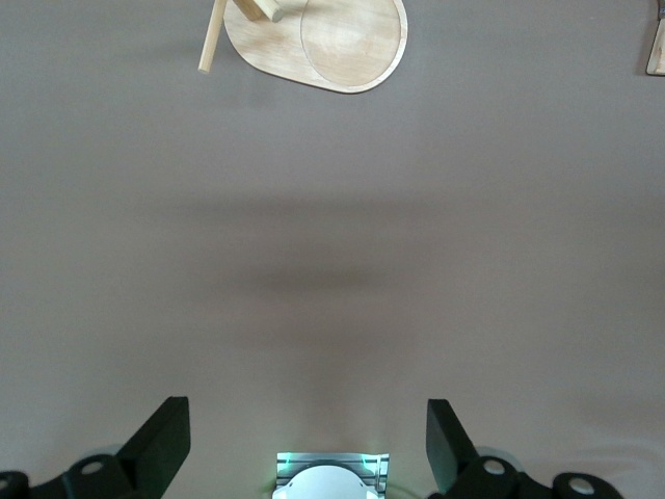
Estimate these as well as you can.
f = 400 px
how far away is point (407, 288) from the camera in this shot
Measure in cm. about 60 cm
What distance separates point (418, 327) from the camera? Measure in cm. about 62 cm
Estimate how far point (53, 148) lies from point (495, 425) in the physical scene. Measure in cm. about 79 cm
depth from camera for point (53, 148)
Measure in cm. about 51 cm
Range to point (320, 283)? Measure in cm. about 59 cm
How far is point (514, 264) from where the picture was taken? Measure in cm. about 59 cm
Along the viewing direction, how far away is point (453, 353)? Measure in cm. about 64 cm
